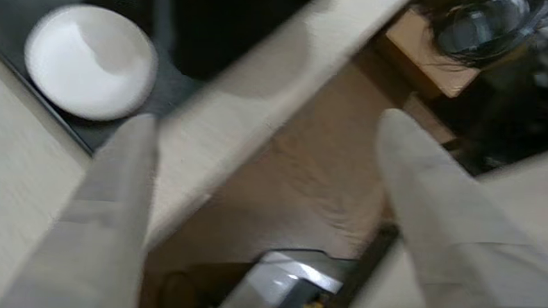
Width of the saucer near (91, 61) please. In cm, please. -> 11.5
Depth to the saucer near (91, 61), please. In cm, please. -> 40.8
